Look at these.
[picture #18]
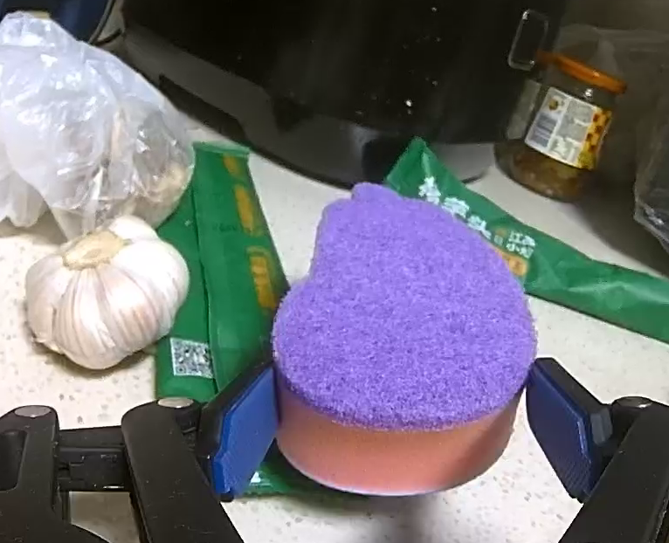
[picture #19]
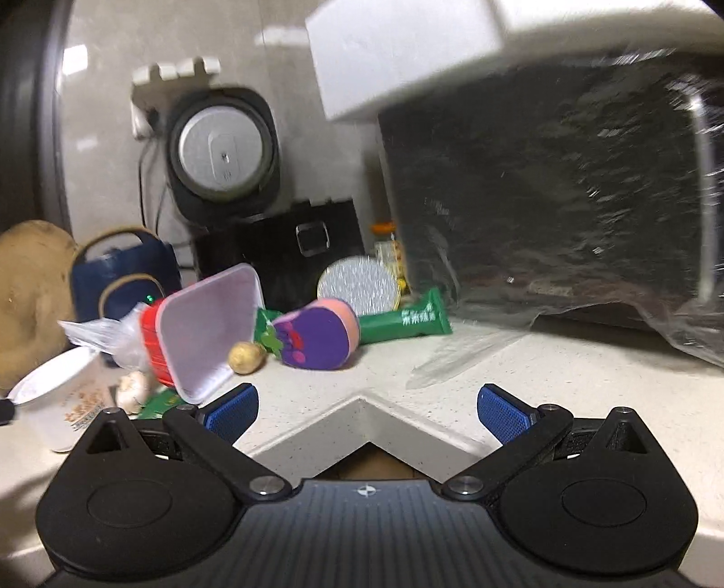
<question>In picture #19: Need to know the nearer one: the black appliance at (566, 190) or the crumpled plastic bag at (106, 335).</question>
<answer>the black appliance</answer>
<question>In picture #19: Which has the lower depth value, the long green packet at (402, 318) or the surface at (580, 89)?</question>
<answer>the surface at (580, 89)</answer>
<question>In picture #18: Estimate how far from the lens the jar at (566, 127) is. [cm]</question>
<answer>roughly 49.5 centimetres</answer>
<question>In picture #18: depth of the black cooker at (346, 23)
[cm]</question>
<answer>roughly 34.9 centimetres</answer>
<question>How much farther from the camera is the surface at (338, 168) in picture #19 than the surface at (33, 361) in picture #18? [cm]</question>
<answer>47.0 centimetres</answer>
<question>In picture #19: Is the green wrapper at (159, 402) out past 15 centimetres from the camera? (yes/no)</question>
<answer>yes</answer>
